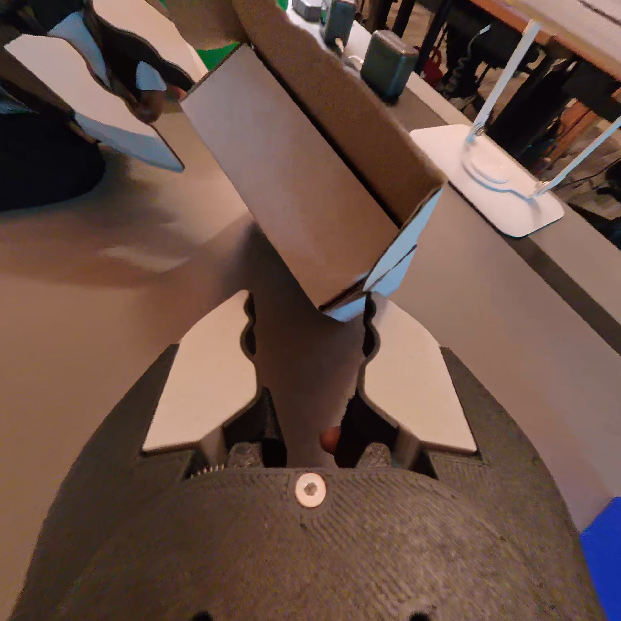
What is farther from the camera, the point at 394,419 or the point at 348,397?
the point at 348,397

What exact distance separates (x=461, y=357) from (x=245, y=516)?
0.238m

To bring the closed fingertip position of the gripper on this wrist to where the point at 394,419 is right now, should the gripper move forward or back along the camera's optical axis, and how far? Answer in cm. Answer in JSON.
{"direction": "back", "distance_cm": 7.7}

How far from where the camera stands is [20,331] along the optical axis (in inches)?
6.58

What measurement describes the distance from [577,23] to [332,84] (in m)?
0.342

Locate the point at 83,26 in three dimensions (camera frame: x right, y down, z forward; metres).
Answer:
(-0.139, -0.174, 0.159)

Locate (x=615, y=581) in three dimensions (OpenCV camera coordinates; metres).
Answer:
(0.164, 0.146, 0.141)

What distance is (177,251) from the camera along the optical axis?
0.219 metres

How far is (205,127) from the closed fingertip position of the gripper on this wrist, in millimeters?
112

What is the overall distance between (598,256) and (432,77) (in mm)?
2302

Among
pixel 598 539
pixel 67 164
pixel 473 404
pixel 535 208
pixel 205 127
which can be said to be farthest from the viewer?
pixel 535 208

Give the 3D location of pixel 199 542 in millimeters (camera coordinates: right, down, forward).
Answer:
(-18, 38, 43)

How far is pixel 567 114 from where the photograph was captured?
178.2 centimetres

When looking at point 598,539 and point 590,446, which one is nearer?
point 598,539

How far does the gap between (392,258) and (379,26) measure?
2805 mm

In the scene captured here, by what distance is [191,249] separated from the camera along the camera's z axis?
223 mm

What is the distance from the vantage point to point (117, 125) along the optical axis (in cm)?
15.0

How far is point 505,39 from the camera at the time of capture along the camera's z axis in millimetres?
1202

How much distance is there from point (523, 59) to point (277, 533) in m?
2.212

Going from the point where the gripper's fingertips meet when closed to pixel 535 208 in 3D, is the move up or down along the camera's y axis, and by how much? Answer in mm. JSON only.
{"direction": "up", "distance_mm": 138}

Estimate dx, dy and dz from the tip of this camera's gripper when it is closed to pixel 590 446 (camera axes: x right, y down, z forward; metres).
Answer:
(0.237, 0.124, 0.076)

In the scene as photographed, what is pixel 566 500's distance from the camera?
0.195m

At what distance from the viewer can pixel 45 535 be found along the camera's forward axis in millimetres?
47

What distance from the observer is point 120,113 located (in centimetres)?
15.1

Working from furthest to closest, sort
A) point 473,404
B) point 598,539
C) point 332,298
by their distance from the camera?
1. point 598,539
2. point 332,298
3. point 473,404

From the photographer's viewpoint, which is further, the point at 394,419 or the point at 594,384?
the point at 594,384

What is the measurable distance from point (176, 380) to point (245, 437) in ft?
0.087
